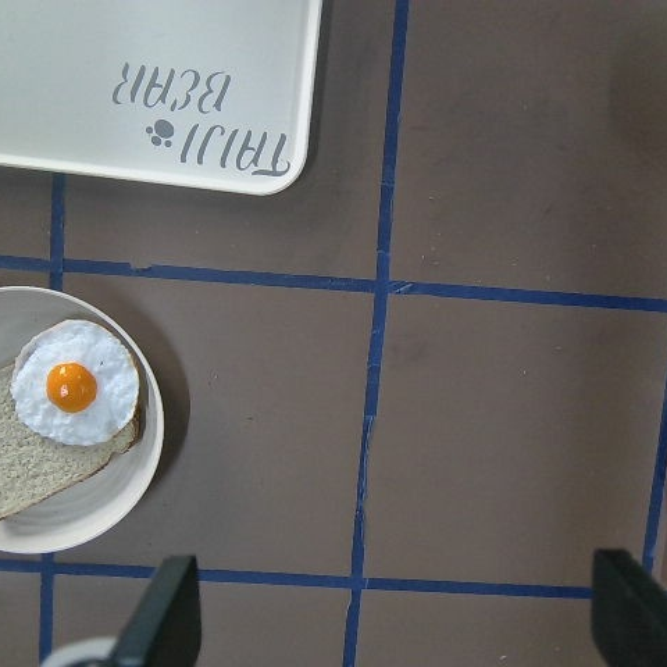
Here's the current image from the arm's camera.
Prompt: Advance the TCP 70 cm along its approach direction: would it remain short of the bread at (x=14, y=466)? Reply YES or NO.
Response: NO.

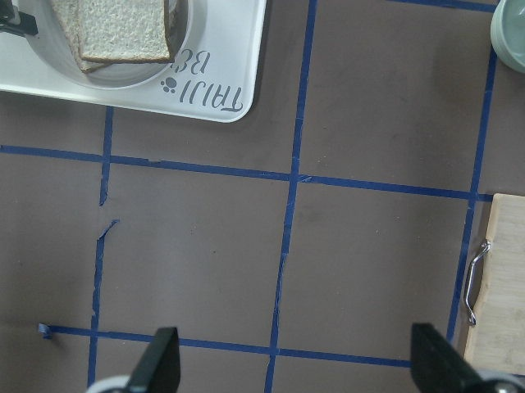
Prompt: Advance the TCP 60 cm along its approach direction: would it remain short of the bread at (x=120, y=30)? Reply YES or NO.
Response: NO.

